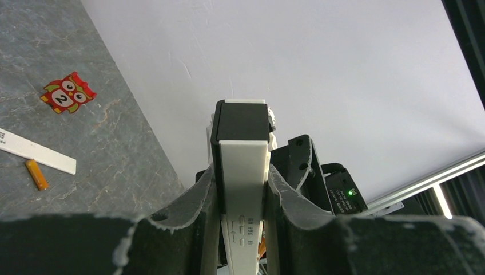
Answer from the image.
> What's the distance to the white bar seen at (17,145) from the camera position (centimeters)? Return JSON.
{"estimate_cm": 32.1}
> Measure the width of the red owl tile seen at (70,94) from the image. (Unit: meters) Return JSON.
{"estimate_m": 0.071}
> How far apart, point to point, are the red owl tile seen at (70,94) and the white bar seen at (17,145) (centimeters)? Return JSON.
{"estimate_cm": 11.5}
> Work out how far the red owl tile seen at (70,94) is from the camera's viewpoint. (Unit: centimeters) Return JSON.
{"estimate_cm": 40.1}
